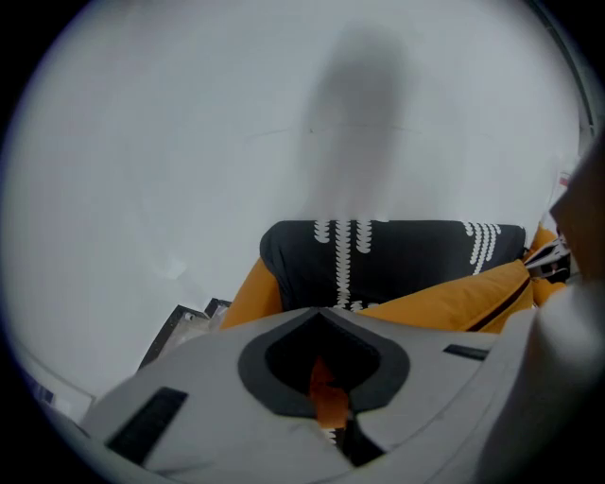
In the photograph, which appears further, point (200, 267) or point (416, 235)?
point (200, 267)

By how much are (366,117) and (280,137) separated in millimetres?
240

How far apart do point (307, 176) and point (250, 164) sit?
0.573ft

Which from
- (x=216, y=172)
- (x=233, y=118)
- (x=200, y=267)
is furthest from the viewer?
(x=200, y=267)

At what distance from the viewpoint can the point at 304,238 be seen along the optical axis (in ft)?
1.399

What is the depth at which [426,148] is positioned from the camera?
1.018 feet

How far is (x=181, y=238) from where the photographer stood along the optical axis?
1.661ft

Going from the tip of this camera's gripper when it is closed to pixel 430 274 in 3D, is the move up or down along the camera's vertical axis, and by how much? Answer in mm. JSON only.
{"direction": "down", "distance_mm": 85}

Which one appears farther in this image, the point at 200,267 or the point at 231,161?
the point at 200,267

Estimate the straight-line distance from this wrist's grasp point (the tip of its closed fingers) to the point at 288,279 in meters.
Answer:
0.355

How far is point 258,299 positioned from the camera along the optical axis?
1.124ft

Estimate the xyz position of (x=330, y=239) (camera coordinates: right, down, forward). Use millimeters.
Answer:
(63, 5, 423)

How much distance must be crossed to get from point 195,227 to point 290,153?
46.7 cm

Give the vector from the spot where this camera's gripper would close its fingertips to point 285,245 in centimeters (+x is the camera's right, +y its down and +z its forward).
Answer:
(-8.3, -3.1, 32.1)

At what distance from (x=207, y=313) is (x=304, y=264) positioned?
2.563 feet

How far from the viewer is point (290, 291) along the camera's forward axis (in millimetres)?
455

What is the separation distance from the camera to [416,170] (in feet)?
1.144

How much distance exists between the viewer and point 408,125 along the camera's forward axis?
0.941 ft

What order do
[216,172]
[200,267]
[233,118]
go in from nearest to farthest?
[233,118] < [216,172] < [200,267]

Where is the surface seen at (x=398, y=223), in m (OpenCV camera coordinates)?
(0.287, -0.047, 0.415)

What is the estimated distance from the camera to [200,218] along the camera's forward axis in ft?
1.528

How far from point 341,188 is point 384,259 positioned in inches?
10.29

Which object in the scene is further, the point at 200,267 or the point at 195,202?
the point at 200,267

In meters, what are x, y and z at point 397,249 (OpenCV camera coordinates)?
(0.283, 0.036, 0.414)

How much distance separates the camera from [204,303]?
0.708 meters

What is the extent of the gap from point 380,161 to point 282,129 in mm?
288

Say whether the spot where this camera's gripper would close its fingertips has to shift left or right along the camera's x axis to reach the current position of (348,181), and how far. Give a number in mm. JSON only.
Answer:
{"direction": "right", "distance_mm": 105}
